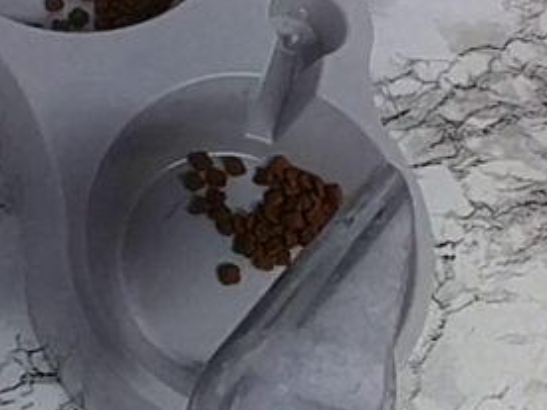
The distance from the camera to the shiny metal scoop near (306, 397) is 10 cm.
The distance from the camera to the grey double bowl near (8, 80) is 22 cm.
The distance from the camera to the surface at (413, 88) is 34 cm.
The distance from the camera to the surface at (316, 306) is 12 cm.
